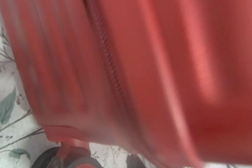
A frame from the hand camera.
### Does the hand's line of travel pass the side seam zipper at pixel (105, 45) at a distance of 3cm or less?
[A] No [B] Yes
[A]

